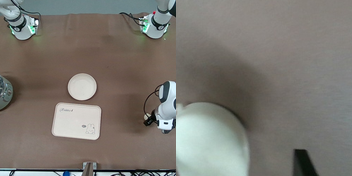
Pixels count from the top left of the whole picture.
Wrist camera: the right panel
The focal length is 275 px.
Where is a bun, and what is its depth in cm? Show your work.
Pixel: (208, 156)
Edges: (176, 167), (247, 139)
Span in the image = sqrt((247 - 176)^2 + (167 - 139)^2) = 76 px
Physical span: about 4.7 cm
Depth = focal length * physical span / span in the image = 275 * 4.7 / 76 = 17.0 cm
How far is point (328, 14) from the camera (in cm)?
17.6
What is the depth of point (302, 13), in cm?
17.5
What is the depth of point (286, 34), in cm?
17.7
